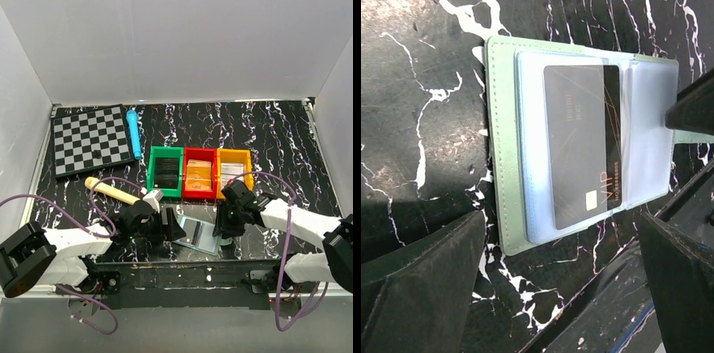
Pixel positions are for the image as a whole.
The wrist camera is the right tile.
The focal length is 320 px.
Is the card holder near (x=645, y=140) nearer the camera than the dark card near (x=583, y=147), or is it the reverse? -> The dark card.
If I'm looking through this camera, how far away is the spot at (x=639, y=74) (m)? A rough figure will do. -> 0.19 metres.
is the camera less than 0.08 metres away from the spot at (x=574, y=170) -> Nope.
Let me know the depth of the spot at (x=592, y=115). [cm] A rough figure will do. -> 17 centimetres.
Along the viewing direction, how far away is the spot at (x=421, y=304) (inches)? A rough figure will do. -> 3 inches.
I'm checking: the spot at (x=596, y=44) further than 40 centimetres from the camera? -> Nope.
